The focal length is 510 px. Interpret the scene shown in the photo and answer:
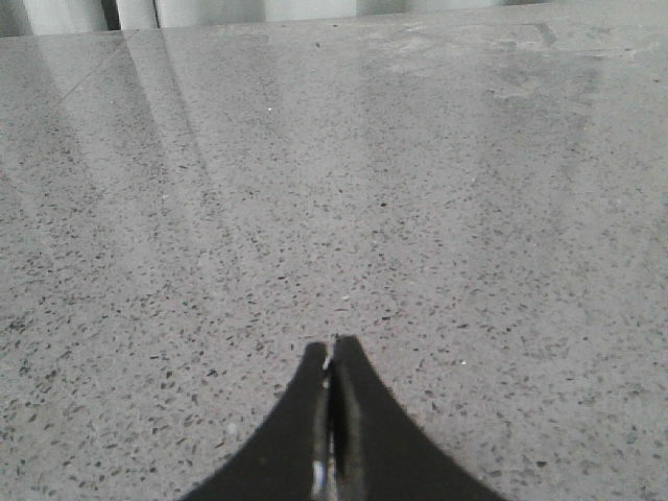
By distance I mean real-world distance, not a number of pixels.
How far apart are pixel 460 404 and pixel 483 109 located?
25.0 centimetres

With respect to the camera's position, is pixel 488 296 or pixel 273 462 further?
pixel 488 296

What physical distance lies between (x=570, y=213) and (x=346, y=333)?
13.2 centimetres

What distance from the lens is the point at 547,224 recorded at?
243 mm

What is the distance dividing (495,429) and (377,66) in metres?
0.358

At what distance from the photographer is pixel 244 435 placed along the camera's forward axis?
0.523 feet

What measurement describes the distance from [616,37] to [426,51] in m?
0.177

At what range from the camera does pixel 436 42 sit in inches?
19.61

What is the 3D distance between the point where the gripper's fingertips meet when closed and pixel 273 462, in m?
0.048

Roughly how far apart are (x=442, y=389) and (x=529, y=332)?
4.3 centimetres

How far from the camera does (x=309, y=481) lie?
6.4cm

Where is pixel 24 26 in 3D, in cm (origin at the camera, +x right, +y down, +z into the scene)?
(-36.5, -25.3, 61.8)

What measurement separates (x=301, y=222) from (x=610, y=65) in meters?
0.318

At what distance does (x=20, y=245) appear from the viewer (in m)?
0.250

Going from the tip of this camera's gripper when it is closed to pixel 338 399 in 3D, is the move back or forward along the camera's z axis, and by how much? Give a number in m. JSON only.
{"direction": "back", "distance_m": 0.027}

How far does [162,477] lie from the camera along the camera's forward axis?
0.492ft

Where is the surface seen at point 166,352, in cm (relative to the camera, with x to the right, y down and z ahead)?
(-6.0, 4.2, 18.8)

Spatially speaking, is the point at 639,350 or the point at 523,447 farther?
the point at 639,350

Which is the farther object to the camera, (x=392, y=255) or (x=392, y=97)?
(x=392, y=97)

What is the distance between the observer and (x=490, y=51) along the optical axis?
0.465m

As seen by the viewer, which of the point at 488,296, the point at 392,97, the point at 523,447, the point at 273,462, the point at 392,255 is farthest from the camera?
the point at 392,97

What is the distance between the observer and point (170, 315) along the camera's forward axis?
204 mm

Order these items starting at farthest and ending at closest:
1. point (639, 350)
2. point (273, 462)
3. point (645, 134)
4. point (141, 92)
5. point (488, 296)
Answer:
point (141, 92), point (645, 134), point (488, 296), point (639, 350), point (273, 462)

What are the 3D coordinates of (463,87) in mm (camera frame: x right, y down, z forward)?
(103, -116, 397)

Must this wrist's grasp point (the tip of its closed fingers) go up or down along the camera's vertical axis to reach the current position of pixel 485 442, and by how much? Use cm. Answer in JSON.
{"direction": "down", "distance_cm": 2.8}

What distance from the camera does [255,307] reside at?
8.11 inches

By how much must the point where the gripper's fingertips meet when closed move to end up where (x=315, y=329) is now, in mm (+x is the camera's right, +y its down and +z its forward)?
(-9, 2, 78)
